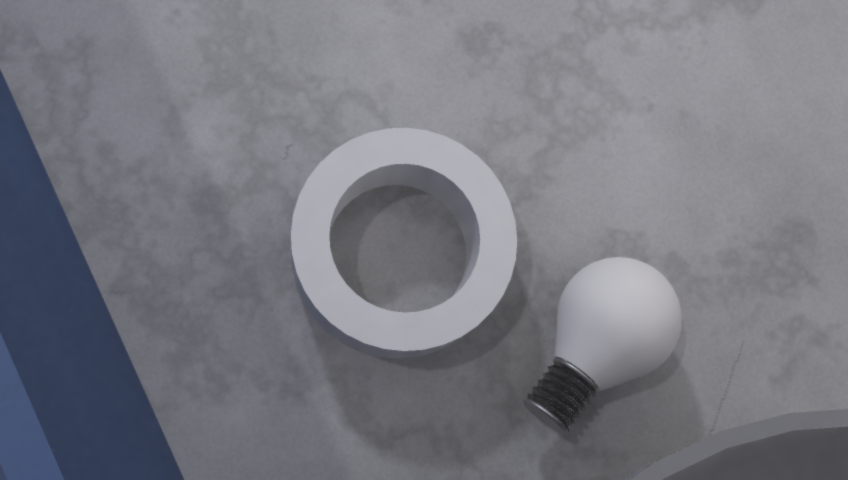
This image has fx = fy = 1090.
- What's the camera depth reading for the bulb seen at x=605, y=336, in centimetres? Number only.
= 22.5
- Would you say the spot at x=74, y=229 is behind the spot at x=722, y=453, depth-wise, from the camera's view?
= Yes
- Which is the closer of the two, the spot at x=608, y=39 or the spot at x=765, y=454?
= spot at x=765, y=454
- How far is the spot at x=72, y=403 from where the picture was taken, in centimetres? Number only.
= 14.2
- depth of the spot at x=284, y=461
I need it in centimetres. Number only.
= 23.6
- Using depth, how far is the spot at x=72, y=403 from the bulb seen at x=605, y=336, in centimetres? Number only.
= 11.8
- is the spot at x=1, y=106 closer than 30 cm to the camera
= Yes
